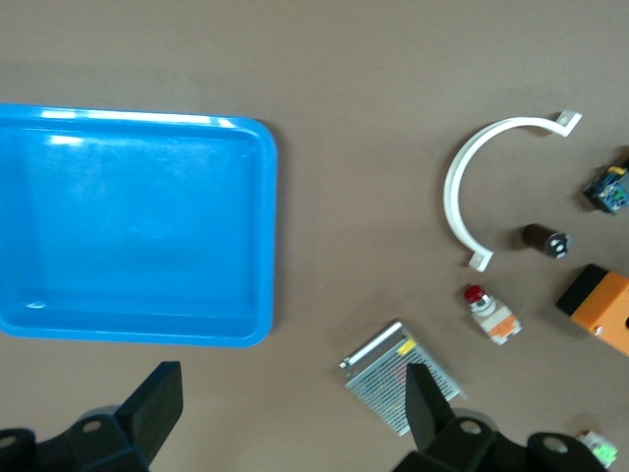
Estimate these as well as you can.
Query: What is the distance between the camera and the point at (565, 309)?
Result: About 47.6 cm from the camera.
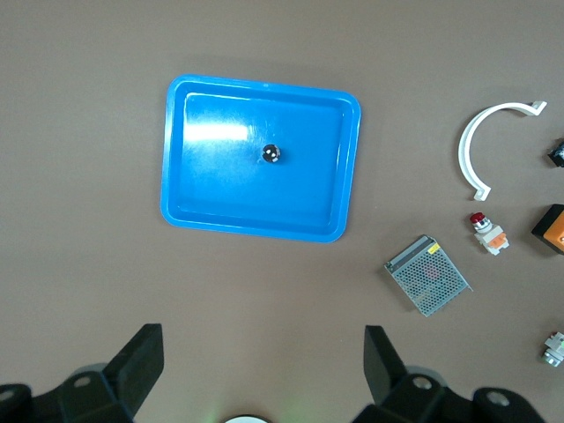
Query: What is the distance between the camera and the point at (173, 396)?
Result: About 69.7 cm from the camera.
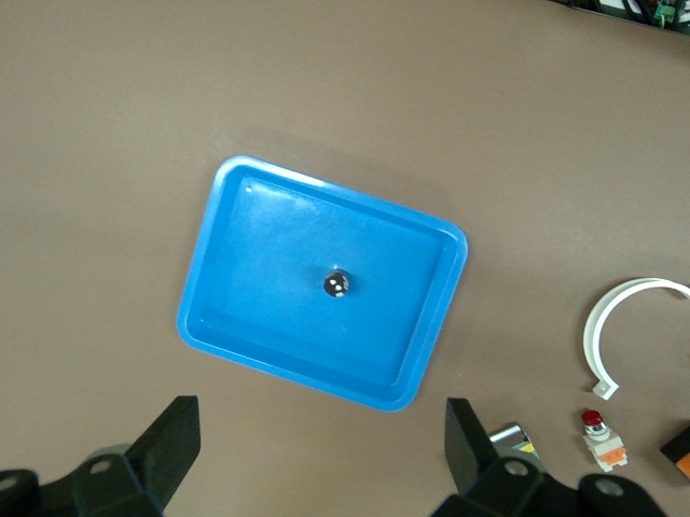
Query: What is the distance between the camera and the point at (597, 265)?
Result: About 55.7 cm from the camera.
